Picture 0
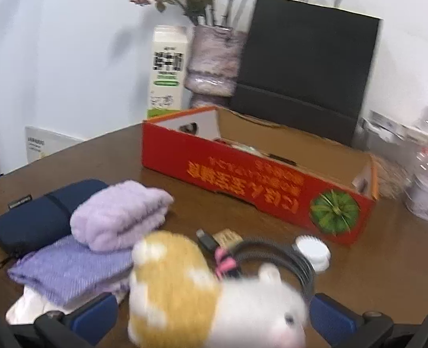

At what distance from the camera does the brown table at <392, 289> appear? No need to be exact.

260 mm

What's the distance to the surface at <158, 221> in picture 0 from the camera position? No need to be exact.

283 mm

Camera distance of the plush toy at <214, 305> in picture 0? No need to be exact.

155 mm

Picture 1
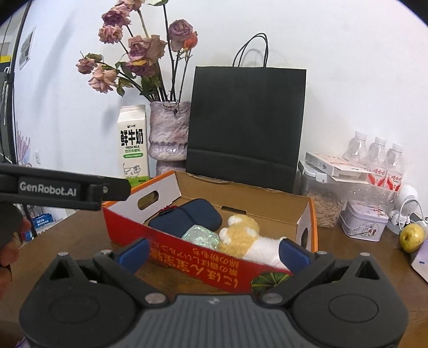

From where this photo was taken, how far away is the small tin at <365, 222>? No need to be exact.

336 mm

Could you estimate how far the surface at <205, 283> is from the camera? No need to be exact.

252 mm

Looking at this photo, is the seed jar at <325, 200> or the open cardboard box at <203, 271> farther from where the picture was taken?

The seed jar

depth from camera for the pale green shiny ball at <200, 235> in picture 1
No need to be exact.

257 mm

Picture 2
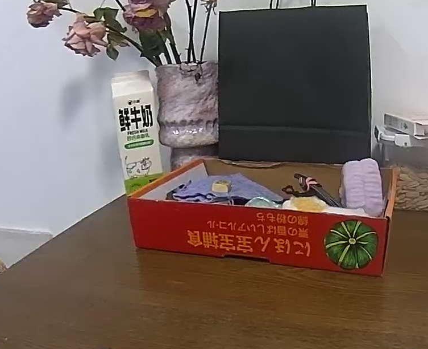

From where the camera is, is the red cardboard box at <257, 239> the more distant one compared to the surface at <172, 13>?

No

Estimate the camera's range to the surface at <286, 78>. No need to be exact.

658 mm

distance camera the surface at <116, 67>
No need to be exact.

893 mm

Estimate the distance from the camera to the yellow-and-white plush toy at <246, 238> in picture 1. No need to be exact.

269 mm

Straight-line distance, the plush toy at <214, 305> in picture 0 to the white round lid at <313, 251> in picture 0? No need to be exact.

159 mm

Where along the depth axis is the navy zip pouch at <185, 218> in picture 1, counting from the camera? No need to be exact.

330 mm

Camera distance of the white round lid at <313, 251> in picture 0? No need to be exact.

278 mm

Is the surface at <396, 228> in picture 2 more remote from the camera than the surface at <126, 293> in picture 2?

Yes

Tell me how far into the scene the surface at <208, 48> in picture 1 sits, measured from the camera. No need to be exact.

444 mm

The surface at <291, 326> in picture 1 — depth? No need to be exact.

42 mm

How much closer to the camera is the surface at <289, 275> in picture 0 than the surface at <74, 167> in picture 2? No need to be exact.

739 mm

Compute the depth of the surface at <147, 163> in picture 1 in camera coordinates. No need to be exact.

481 mm

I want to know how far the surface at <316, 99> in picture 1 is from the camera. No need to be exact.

406 mm

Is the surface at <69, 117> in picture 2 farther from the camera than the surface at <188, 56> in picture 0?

Yes

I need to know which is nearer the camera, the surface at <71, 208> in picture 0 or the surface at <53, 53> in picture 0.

The surface at <71, 208> in picture 0

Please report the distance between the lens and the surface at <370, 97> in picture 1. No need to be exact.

342 mm

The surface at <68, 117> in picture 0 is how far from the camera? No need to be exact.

976 mm

